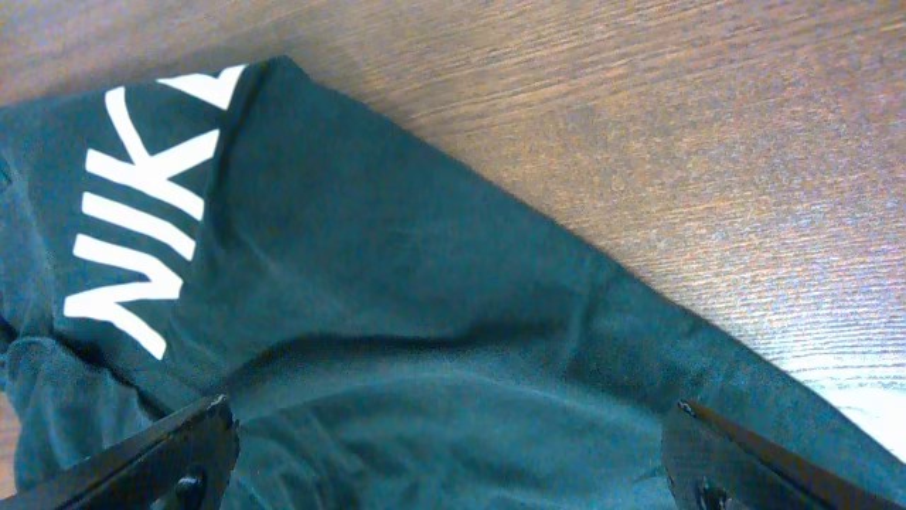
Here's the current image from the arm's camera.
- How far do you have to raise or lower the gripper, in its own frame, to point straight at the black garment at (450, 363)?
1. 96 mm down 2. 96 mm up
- 1. 96 mm down
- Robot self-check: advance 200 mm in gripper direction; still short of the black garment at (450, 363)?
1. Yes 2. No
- 2. No
